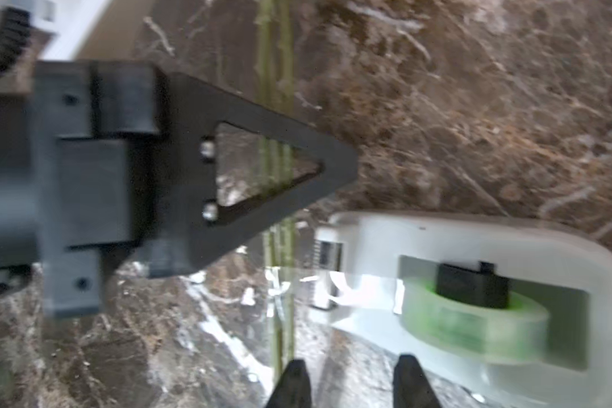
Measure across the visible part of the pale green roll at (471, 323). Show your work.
True span ≈ 4.6 cm
Endpoints: (401, 313), (546, 334)
Span in pixels = √((546 − 401)² + (334 − 313)²) = 147 px
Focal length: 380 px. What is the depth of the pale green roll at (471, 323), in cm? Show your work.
Depth = focal length × true span / span in pixels = 380 × 4.6 / 147 = 11.9 cm
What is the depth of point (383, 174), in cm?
19.9
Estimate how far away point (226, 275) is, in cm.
22.8
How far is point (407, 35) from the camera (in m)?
0.205
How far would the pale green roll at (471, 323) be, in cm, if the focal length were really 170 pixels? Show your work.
Depth = focal length × true span / span in pixels = 170 × 4.6 / 147 = 5.3 cm
